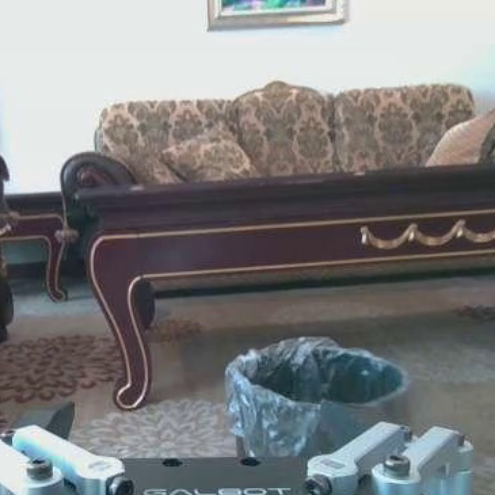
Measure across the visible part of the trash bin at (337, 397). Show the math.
Real size ≈ 20.6 cm
Edge pixels: (227, 397), (406, 397)
Size in pixels = 406 - 227 = 179 px
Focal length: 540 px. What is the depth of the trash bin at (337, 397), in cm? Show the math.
Distance = focal length × real size / size in pixels = 540 × 20.6 / 179 = 62.1 cm
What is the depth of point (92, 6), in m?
2.98
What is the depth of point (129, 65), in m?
3.06
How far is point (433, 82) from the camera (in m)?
3.12
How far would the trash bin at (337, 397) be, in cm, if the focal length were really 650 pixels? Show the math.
Distance = focal length × real size / size in pixels = 650 × 20.6 / 179 = 74.8 cm
